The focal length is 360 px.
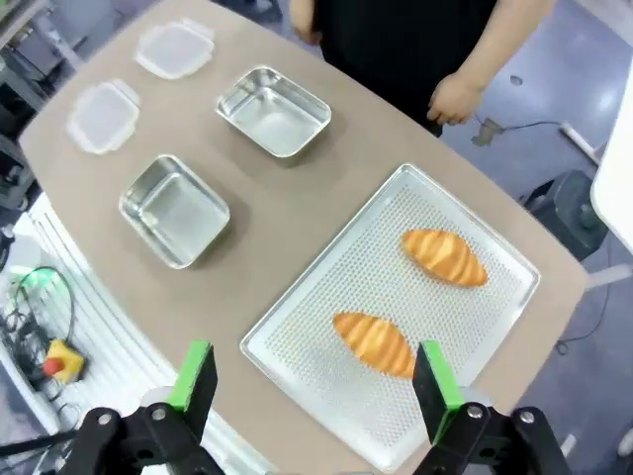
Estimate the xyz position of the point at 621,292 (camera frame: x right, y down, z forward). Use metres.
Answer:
(1.541, 0.244, 1.326)

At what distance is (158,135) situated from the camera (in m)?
0.63

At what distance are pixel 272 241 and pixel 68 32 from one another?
2.99m

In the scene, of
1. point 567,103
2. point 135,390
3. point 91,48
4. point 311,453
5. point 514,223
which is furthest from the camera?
point 91,48

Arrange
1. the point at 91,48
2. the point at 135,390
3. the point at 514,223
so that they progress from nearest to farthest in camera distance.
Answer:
1. the point at 514,223
2. the point at 135,390
3. the point at 91,48

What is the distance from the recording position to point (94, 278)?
0.71 metres

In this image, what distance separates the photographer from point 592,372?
124.9cm

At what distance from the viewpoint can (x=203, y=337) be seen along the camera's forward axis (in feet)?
1.75

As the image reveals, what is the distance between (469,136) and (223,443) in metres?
1.66

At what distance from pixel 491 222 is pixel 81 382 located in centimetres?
91.2

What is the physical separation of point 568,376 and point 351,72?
154.0cm

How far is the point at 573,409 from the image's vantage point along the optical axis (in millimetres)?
1218

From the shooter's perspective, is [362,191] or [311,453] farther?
[362,191]

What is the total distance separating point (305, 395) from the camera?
0.50 m

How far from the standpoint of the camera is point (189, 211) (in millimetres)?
580

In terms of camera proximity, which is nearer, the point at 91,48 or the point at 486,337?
the point at 486,337

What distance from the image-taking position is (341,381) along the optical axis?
0.51m

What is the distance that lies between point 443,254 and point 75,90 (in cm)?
89.5

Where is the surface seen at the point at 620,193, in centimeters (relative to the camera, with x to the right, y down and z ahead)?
(64.7, -10.8, 55.9)

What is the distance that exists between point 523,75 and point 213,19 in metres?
1.83

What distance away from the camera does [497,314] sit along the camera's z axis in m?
0.52

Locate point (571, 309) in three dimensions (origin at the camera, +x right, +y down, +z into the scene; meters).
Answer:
(0.446, 0.114, 0.510)

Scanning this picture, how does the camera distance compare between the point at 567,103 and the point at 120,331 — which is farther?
the point at 567,103
